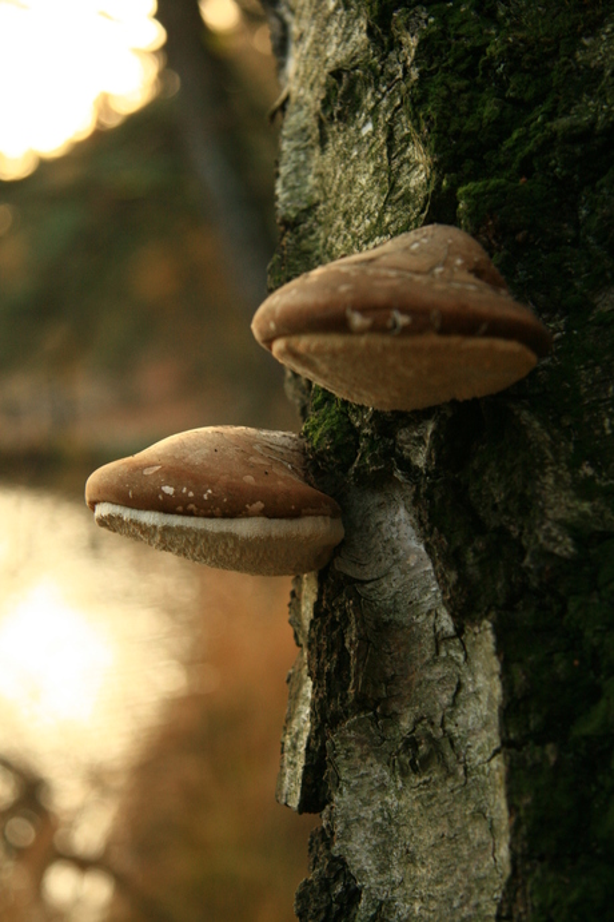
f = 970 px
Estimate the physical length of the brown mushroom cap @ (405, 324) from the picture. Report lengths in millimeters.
135 mm
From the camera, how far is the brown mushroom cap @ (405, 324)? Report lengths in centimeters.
43.1 cm
